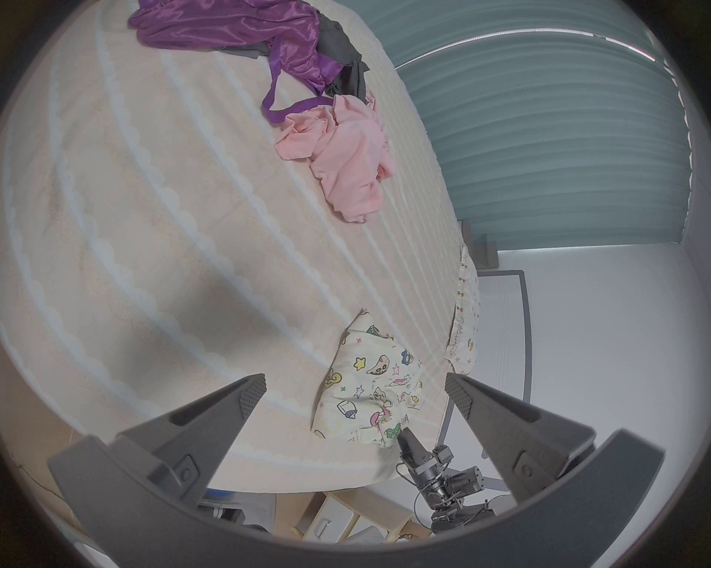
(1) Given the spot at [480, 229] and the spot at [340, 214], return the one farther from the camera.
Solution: The spot at [480, 229].
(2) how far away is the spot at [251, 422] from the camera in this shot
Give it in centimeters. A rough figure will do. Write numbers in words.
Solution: Seventeen centimetres.
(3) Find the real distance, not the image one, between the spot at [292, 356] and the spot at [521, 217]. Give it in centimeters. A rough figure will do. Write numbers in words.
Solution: One hundred eighty-four centimetres.
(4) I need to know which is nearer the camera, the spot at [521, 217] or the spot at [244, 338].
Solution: The spot at [244, 338].
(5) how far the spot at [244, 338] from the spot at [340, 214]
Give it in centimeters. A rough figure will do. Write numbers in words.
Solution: Twenty-three centimetres.
